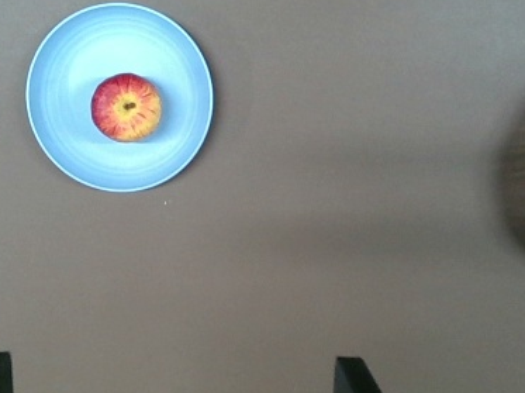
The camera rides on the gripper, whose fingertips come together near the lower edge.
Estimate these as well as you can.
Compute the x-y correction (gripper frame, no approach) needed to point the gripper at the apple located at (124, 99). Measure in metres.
The gripper should go 0.073 metres to the left and 0.111 metres up.
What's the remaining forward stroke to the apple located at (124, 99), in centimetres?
38.6 centimetres more.
